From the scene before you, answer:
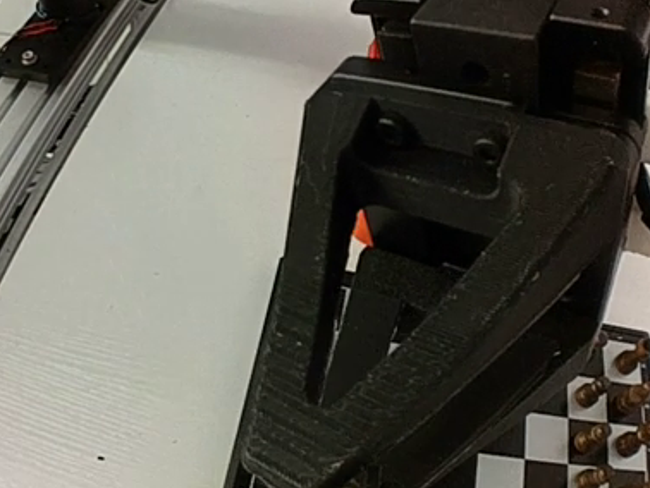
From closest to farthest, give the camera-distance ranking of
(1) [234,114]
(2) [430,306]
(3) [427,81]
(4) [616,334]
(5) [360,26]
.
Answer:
(3) [427,81] → (2) [430,306] → (4) [616,334] → (1) [234,114] → (5) [360,26]

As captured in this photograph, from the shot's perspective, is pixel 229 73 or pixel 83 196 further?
pixel 229 73

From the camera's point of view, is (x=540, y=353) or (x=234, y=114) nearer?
(x=540, y=353)

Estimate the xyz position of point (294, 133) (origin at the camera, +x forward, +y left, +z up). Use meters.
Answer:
(0.479, 0.024, 0.091)

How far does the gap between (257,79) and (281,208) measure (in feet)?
0.472

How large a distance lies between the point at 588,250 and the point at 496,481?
27.1 cm

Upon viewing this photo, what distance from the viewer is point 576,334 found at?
13.1 cm

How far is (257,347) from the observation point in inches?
14.57

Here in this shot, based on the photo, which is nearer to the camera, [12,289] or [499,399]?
[499,399]

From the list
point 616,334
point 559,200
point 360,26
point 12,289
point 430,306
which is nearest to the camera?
point 559,200

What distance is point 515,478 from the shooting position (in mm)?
328

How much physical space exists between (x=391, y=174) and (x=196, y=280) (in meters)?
0.292

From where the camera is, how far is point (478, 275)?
0.095 m

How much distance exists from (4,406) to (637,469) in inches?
16.06

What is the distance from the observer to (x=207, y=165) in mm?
445

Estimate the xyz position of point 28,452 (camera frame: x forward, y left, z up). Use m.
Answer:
(0.305, 0.173, -0.126)

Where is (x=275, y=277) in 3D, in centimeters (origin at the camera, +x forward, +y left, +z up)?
(39.4, 3.3, -2.2)

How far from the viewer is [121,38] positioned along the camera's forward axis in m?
0.512

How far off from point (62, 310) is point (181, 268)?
0.085 metres

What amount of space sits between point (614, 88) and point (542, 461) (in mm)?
296

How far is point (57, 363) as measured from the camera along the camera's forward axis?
34.0 cm

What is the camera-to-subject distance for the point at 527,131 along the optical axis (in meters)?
0.102

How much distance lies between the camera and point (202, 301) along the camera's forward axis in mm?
382
